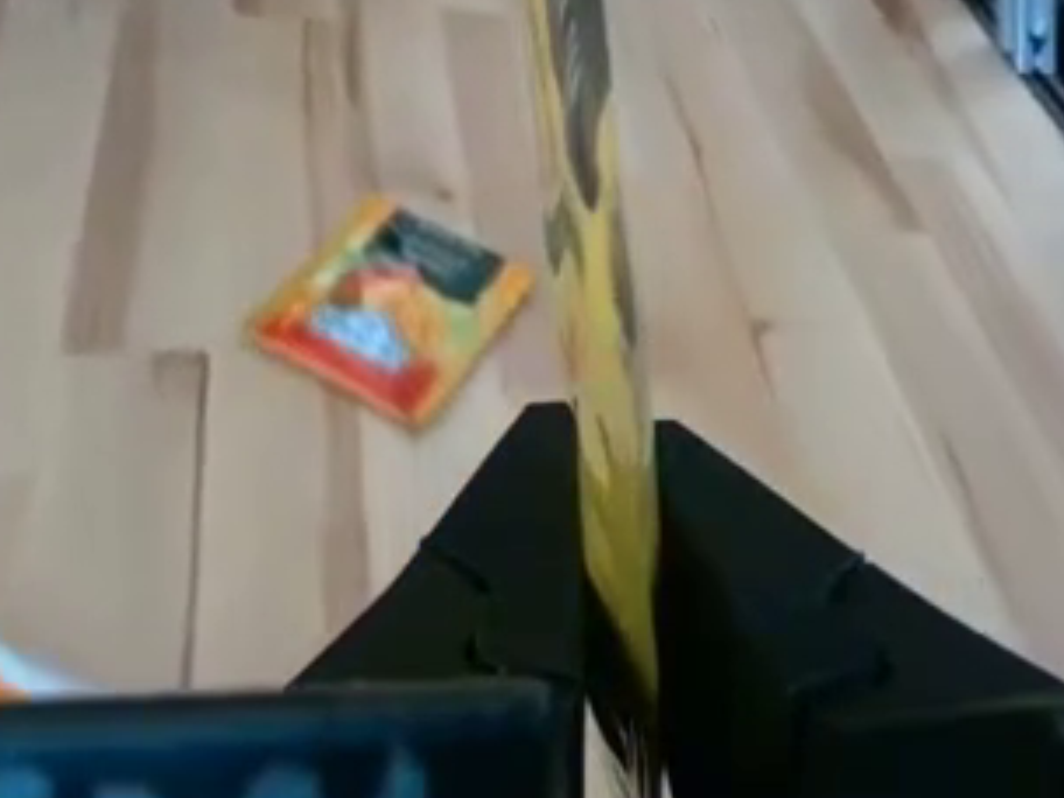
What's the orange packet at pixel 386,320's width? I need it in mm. about 63 mm
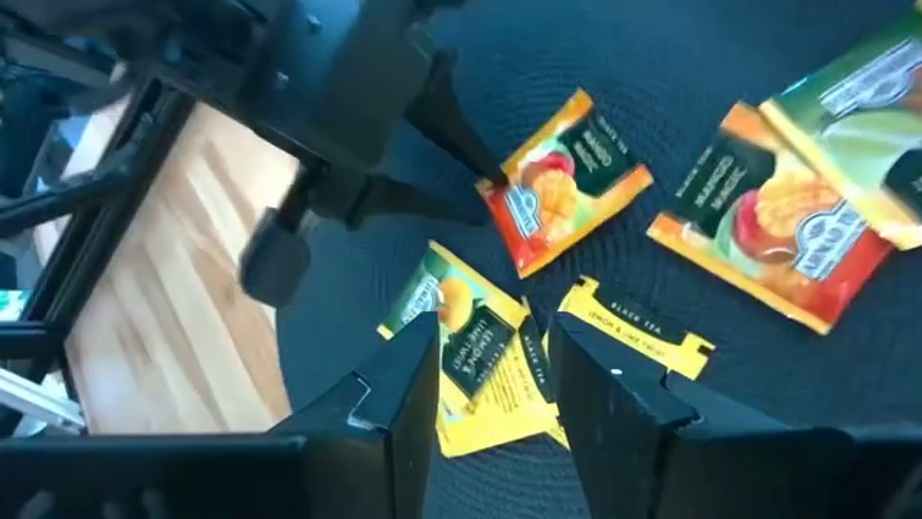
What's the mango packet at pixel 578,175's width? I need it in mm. about 75 mm
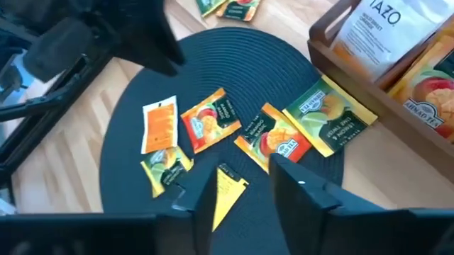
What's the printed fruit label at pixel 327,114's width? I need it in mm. about 64 mm
